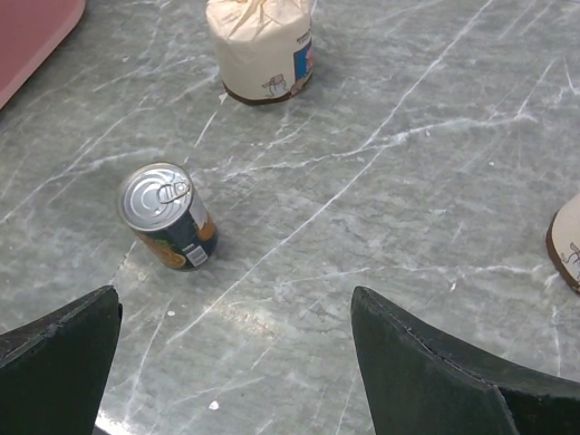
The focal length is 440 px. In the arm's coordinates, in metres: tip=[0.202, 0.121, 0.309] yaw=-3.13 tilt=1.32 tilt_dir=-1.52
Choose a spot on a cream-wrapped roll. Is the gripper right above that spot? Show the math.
Cream-wrapped roll: pixel (257, 16)
Spot straight below the gripper: (302, 393)
Error right in the picture ~ -0.020 m
Error up in the picture ~ 0.365 m
Picture right, in the arm's axes = (cos(yaw), sin(yaw)) = (cos(-3.13), sin(-3.13)) = (-1.000, -0.012)
Picture up, in the arm's axes = (-sin(yaw), cos(yaw)) = (0.012, -1.000)
Move = error right * picture right + error up * picture up = -0.020 * (-1.000, -0.012) + 0.365 * (0.012, -1.000) = (0.024, -0.365) m
New position = tip + move = (0.202, 0.121) + (0.024, -0.365) = (0.226, -0.244) m
Length of the move = sqrt(0.024**2 + (-0.365)**2) = 0.366 m
Lined up (within 0.02 m)? 0.366 >= 0.02, so no
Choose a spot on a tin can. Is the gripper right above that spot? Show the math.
Tin can: pixel (160, 205)
Spot straight below the gripper: (302, 393)
Error right in the picture ~ -0.114 m
Error up in the picture ~ 0.155 m
Picture right, in the arm's axes = (cos(yaw), sin(yaw)) = (cos(-3.13), sin(-3.13)) = (-1.000, -0.012)
Picture up, in the arm's axes = (-sin(yaw), cos(yaw)) = (0.012, -1.000)
Move = error right * picture right + error up * picture up = -0.114 * (-1.000, -0.012) + 0.155 * (0.012, -1.000) = (0.116, -0.154) m
New position = tip + move = (0.202, 0.121) + (0.116, -0.154) = (0.318, -0.033) m
Length of the move = sqrt(0.116**2 + (-0.154)**2) = 0.193 m
Lined up (within 0.02 m)? 0.193 >= 0.02, so no
